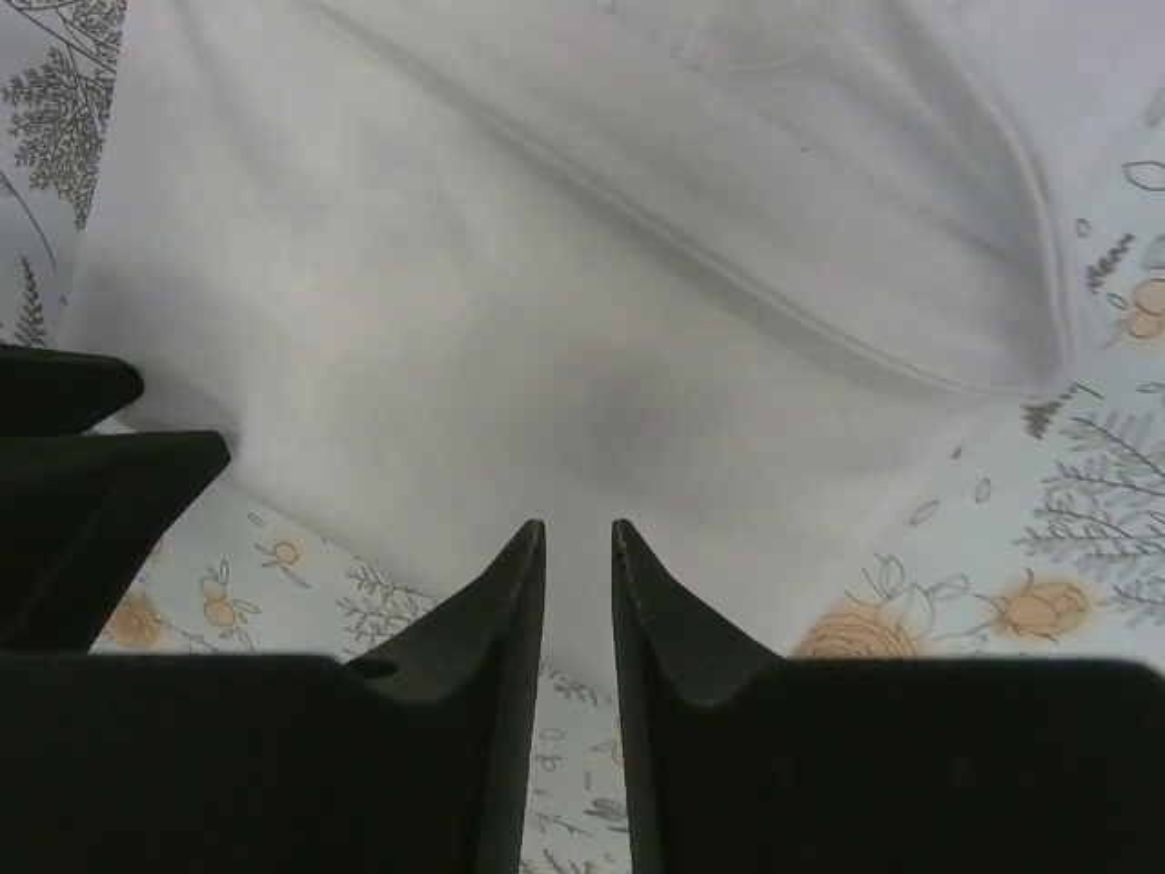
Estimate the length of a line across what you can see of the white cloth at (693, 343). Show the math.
Actual size ~ 28.9 cm
Edge pixels: (66, 343), (1094, 343)
Size in pixels = 1094 - 66 = 1028 px
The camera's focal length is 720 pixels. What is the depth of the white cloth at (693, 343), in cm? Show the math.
Depth = focal length * actual size / size in pixels = 720 * 28.9 / 1028 = 20.2 cm
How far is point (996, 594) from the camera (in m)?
0.192
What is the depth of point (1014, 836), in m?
0.029
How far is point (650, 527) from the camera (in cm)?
20.6
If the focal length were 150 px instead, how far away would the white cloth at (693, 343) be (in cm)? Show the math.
Depth = focal length * actual size / size in pixels = 150 * 28.9 / 1028 = 4.2 cm
